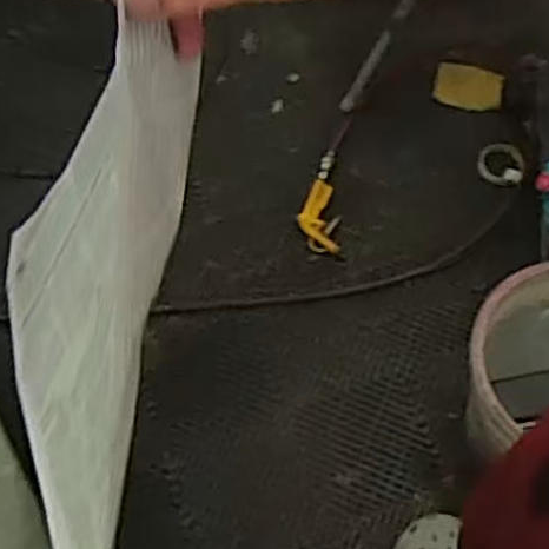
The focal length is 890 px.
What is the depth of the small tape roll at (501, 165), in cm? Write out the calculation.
Opposite edges: (476, 165), (525, 165)
True size ≈ 9.7 cm
Size in pixels = 525 - 476 = 49 px
Distance from the camera = focal length × true size / size in pixels = 890 × 9.7 / 49 = 176.2 cm
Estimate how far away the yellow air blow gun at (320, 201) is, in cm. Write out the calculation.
Opposite edges: (329, 148), (332, 256)
True size ≈ 20.5 cm
Size in pixels = √((332 - 329)² + (256 - 148)²) = 108 px
Distance from the camera = focal length × true size / size in pixels = 890 × 20.5 / 108 = 168.9 cm
